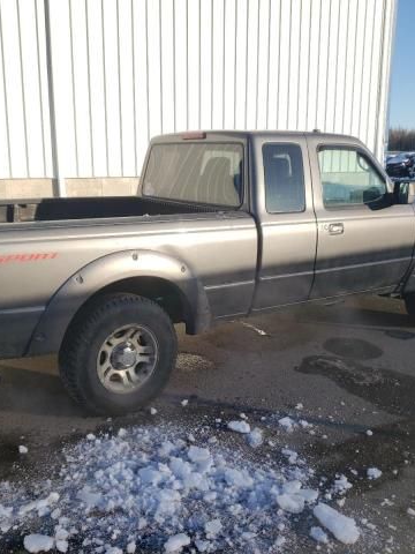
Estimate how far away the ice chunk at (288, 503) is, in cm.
279.7
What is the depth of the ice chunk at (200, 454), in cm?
321.9
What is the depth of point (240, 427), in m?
3.60
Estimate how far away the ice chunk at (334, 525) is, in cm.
266.2
